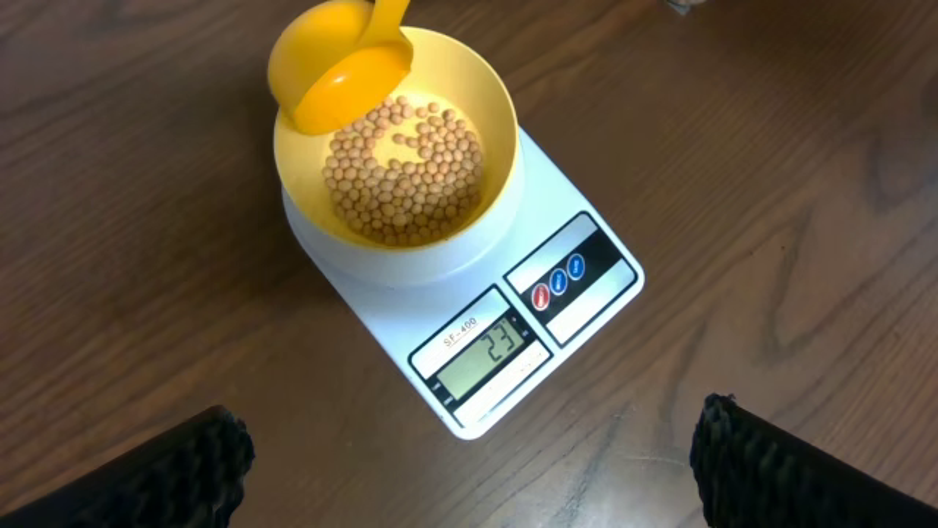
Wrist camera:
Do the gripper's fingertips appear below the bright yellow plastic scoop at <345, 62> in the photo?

Yes.

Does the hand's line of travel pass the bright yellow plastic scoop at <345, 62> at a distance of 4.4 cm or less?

No.

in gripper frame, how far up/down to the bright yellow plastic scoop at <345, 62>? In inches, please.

Move the gripper 2.4 in up.

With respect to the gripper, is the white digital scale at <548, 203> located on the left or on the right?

Going by the photo, right.

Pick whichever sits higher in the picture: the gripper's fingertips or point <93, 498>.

In the picture, the gripper's fingertips appear higher than point <93, 498>.

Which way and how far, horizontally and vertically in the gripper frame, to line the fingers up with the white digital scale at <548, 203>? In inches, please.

Shift 1.9 in right and 0.9 in down.

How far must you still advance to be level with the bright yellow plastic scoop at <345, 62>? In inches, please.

I'd say 6.0 in.

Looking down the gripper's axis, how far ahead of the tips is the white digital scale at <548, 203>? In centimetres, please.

Approximately 21.1 cm.

